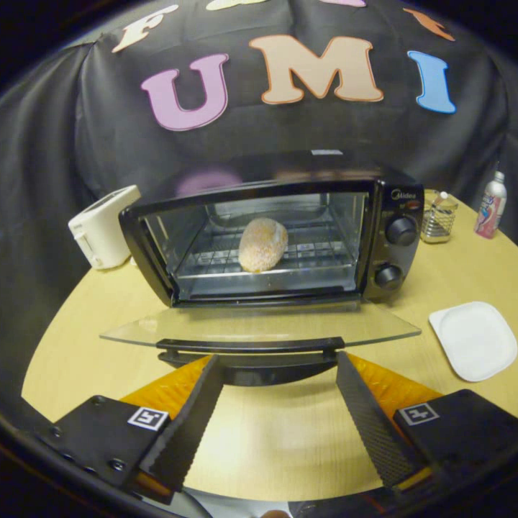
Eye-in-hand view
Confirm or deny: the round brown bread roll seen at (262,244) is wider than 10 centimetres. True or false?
False.
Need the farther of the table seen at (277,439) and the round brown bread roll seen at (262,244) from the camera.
The more distant is the round brown bread roll.
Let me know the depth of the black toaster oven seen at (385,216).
Estimated at 22.8 centimetres.
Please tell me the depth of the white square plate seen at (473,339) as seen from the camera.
It's about 24.0 centimetres away.
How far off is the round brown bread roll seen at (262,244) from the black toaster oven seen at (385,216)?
It's about 15.5 centimetres.
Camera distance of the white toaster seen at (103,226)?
Estimated at 41.3 centimetres.
